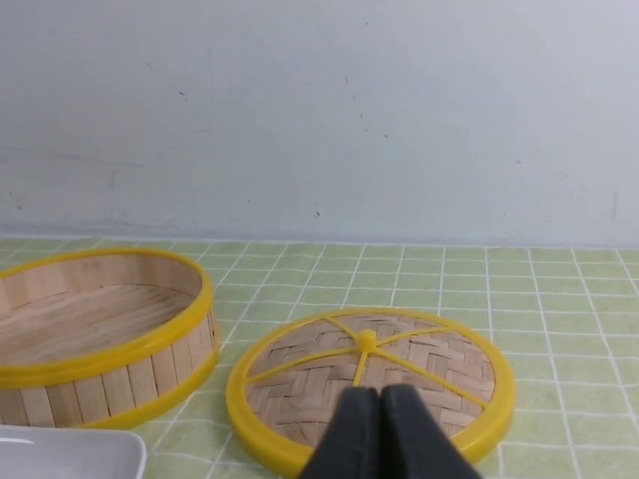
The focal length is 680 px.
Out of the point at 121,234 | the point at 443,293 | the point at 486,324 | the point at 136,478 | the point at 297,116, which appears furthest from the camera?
the point at 121,234

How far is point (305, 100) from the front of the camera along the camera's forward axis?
2.485ft

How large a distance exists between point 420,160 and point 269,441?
402mm

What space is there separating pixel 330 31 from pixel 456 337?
1.172 ft

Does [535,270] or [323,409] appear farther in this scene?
[535,270]

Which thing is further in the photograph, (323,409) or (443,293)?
(443,293)

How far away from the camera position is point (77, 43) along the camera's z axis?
0.78m

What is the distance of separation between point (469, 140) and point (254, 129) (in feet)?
0.79

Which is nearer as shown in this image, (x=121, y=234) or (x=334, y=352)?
(x=334, y=352)

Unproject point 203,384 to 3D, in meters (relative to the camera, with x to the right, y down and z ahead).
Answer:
(-0.095, 0.119, 0.561)

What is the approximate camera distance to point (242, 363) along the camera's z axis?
0.56 metres

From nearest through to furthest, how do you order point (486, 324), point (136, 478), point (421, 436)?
point (421, 436) → point (136, 478) → point (486, 324)

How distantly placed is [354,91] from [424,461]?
0.68 meters

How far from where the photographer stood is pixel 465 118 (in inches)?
28.84

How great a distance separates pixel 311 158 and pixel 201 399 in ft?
1.11

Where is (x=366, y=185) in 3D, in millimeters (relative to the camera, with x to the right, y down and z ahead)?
(55, -62, 784)

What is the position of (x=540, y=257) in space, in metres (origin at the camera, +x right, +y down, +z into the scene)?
(0.247, 0.020, 0.752)

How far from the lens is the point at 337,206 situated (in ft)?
2.63

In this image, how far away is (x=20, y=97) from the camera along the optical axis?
822 millimetres

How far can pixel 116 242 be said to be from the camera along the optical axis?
0.86 m

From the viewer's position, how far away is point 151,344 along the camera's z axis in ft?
1.65

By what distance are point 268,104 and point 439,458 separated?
0.71 m

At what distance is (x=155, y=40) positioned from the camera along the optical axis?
762 millimetres
